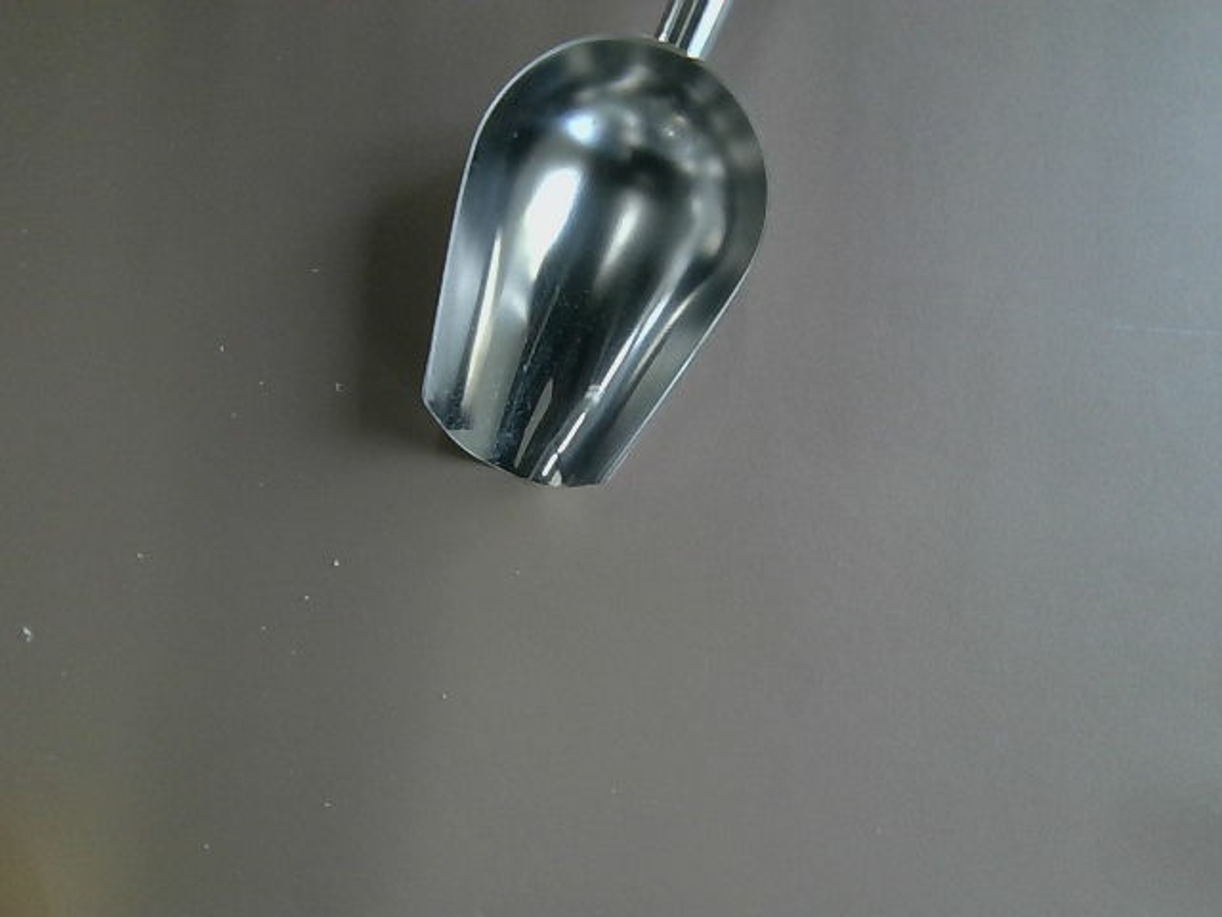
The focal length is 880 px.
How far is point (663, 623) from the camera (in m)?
0.324
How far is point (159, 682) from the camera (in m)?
0.319
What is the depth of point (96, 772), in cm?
31.8
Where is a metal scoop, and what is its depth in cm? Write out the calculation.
Location: (608, 220)
Opposite edges: (550, 484), (649, 39)
Apparent size = √((649 - 550)² + (484 - 39)²) = 456 px
Physical size ≈ 14.8 cm
Distance = focal length × physical size / apparent size = 880 × 14.8 / 456 = 28.6 cm
